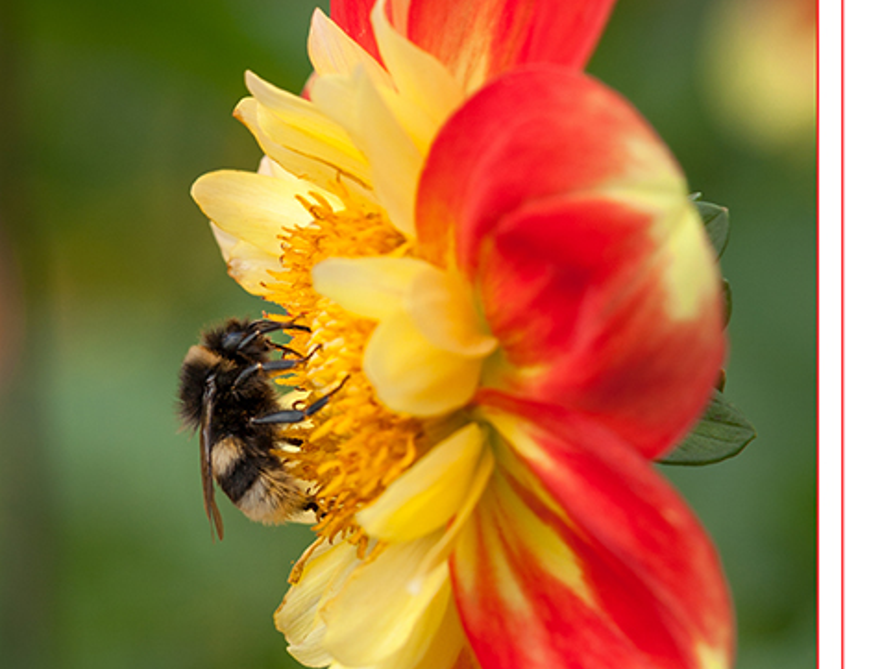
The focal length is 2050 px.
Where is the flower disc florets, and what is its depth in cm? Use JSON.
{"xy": [337, 366], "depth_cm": 15.7}
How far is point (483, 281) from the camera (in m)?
0.147
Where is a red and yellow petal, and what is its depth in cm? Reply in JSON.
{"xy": [579, 252], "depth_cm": 13.7}
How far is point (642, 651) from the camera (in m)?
0.138
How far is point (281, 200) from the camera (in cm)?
16.8
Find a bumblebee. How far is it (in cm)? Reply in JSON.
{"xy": [244, 420], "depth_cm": 17.9}
